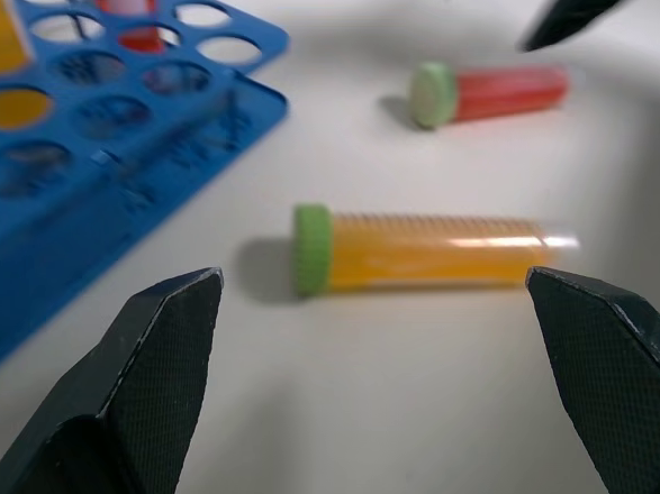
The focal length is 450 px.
Let me know the depth of point (584,412). [cm]
Answer: 7.8
Is a yellow tube in the frame?
Answer: Yes.
